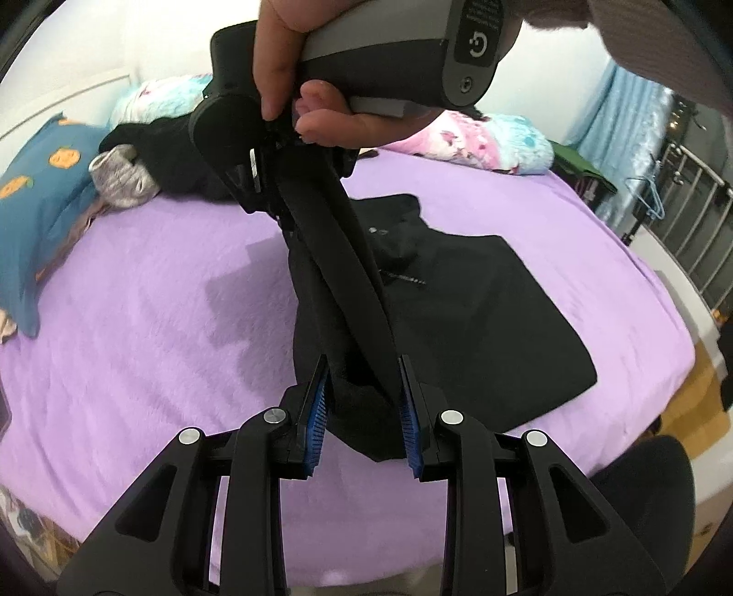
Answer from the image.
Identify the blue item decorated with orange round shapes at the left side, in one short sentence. It looks like a pillow or cushion.
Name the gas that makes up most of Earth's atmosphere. Nitrogen
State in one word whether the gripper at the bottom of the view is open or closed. Open
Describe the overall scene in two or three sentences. A wide-angle view shows a bed with dark clothing laid on it and pillows and bundled fabric around its edges. A two-jawed gripper reaches in from the bottom, while a person's hand holds a grey and black device at the top. A curtain and metal railings are visible on the right.
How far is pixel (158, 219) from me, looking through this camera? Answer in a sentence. I'd say 45.2cm.
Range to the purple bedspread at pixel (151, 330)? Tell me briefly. Roughly 29.2cm.
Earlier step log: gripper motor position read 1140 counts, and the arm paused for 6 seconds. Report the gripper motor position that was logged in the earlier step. 1140 counts
